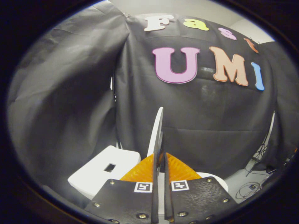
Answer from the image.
Prompt: Which is nearer to the camera, would you say: the booth wall seen at 81,93 or point 212,142?
Response: The booth wall seen at 81,93

Prompt: Which is nearer to the camera, would you say: point 91,54 or point 141,138?
Response: Point 91,54

Prompt: How far would I have to move to get from the booth wall seen at 81,93 to point 91,54 in a straight line? Use centimeters.
Response: Roughly 22.0 centimetres

Prompt: Is point 170,53 less than 140 centimetres out from the lens? Answer yes or no.
Response: Yes

Prompt: Could you estimate how far point 218,60 is from the camera? Use centimeters.
Response: Roughly 51.5 centimetres

